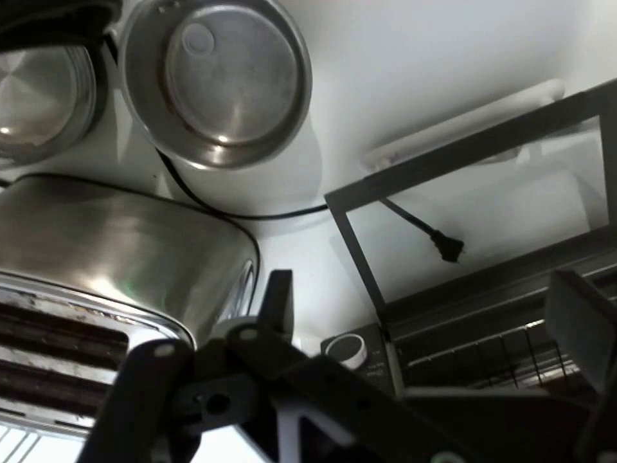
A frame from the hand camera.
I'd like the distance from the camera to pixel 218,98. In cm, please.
46.4
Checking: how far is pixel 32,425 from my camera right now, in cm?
38.1
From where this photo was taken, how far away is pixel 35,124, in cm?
43.8
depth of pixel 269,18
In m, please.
0.426
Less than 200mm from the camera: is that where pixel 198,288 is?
No.
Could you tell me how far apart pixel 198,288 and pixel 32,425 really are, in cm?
16.7
